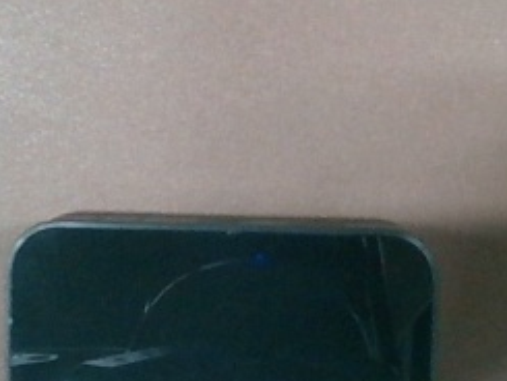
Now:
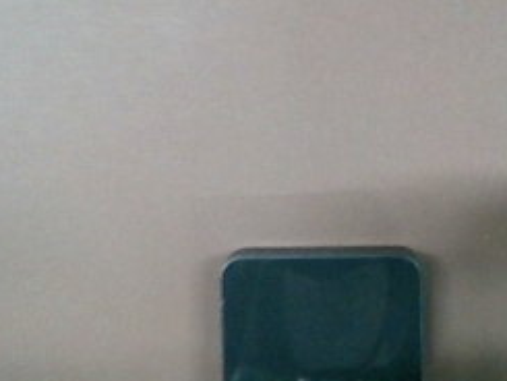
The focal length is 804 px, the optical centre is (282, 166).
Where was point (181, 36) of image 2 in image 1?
out of view
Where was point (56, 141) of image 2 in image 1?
out of view
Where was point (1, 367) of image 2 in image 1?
out of view
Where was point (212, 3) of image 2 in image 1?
out of view
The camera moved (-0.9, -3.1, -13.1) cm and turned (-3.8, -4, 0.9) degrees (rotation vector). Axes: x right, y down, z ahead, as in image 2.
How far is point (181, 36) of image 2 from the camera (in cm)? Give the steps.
Match in image 1: out of view, so can't triangulate
Depth by eye ≈ 29.1 cm
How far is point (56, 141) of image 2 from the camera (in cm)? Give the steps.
Match in image 1: out of view, so can't triangulate
Depth by eye ≈ 29.6 cm
